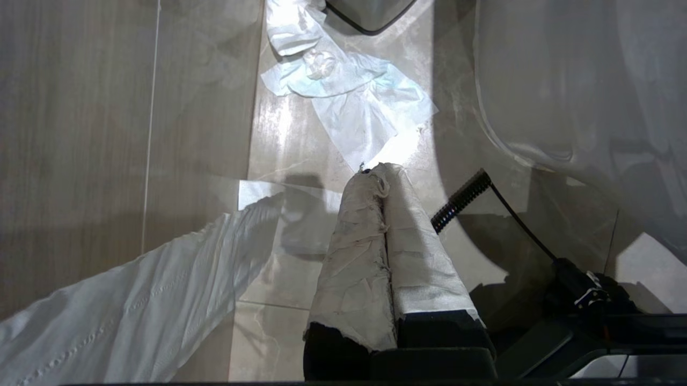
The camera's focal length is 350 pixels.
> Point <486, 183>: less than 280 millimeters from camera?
No
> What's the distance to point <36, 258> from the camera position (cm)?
19.2 centimeters
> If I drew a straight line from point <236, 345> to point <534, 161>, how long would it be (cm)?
56.3 centimeters
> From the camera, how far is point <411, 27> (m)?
0.532 meters
